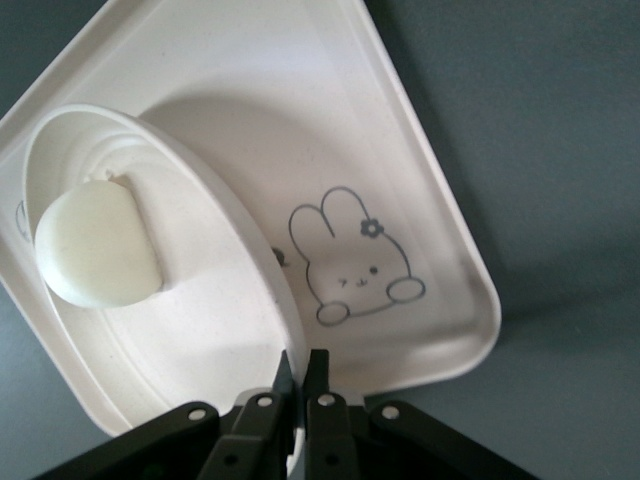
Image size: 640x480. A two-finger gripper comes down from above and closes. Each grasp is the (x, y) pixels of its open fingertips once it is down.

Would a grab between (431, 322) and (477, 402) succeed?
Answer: Yes

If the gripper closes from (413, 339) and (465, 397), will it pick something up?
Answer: Yes

